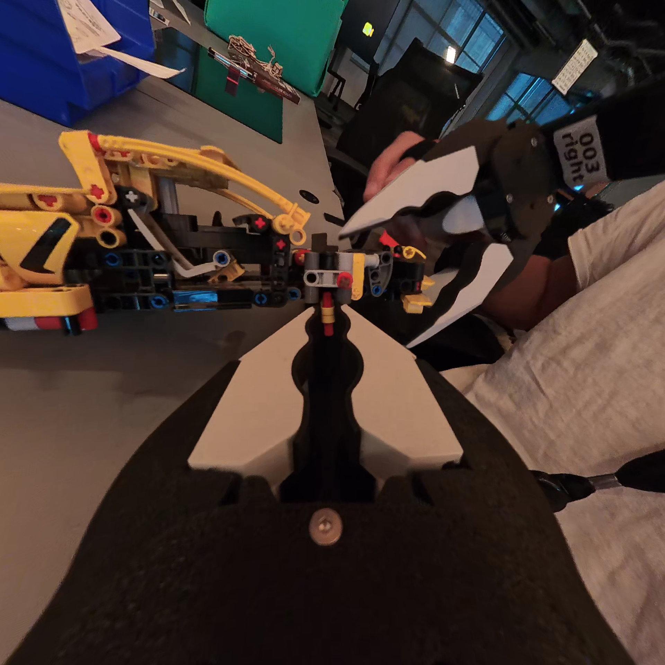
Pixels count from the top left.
I wonder if the green box at 291,35 is further away from the camera than the blue plastic bin at 54,64. Return a boolean.
true
From where this photo was taken, how far away is pixel 637,511? Roughly is fine.
19 cm
how far is pixel 185,395 from the grey table at 108,378 in real life
Roughly is fine.
4 cm
